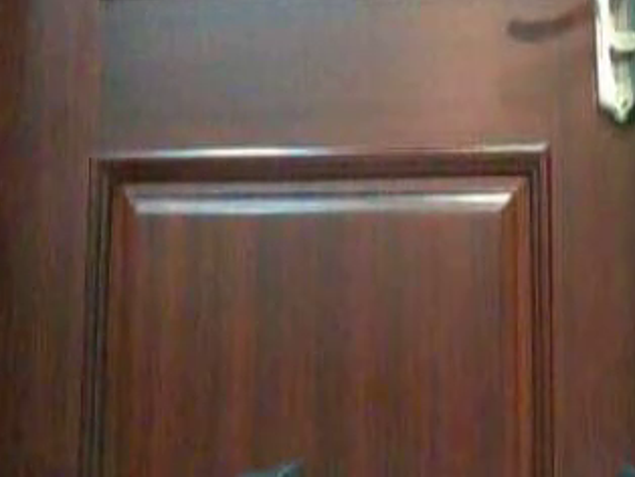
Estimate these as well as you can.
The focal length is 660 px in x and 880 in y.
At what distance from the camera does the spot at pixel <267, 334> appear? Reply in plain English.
The spot at pixel <267, 334> lies at roughly 65.0 centimetres from the camera.
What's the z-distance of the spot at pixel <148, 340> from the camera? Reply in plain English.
The distance between the lens and the spot at pixel <148, 340> is 67.1 centimetres.
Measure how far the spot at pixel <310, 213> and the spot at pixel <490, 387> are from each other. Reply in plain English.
The spot at pixel <310, 213> and the spot at pixel <490, 387> are 21.5 centimetres apart.
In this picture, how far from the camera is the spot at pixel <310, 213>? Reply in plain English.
From the lens, the spot at pixel <310, 213> is about 65.5 centimetres away.
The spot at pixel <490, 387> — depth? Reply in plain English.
The depth of the spot at pixel <490, 387> is 60.3 centimetres.
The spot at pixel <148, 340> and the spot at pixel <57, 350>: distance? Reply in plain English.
The spot at pixel <148, 340> and the spot at pixel <57, 350> are 8.9 centimetres apart.
